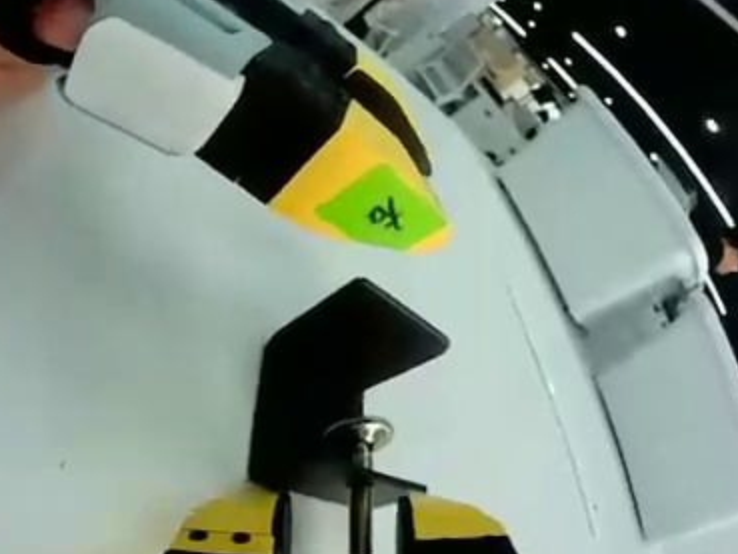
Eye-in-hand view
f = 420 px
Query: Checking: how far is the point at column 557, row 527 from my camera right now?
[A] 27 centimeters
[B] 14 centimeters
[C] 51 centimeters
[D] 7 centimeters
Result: [A] 27 centimeters
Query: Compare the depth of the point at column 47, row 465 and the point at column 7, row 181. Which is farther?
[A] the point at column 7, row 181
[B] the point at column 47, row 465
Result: [A] the point at column 7, row 181
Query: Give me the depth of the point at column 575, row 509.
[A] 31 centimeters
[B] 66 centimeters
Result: [A] 31 centimeters
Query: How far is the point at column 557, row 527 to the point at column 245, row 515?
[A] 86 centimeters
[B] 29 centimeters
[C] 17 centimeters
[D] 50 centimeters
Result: [B] 29 centimeters
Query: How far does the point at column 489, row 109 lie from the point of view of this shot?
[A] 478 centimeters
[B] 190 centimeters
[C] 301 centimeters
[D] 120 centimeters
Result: [C] 301 centimeters
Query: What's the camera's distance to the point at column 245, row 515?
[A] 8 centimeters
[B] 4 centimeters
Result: [A] 8 centimeters
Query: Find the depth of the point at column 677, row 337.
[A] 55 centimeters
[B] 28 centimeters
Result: [A] 55 centimeters
